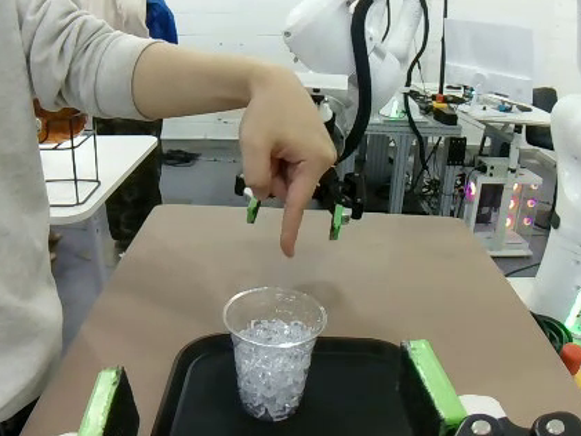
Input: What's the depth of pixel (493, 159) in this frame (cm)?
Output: 256.8
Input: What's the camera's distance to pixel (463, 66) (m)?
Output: 2.379
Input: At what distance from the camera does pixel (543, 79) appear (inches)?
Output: 145.0
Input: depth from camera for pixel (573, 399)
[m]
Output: 0.478
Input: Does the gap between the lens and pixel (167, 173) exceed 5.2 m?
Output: no
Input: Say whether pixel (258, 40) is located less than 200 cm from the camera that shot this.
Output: no
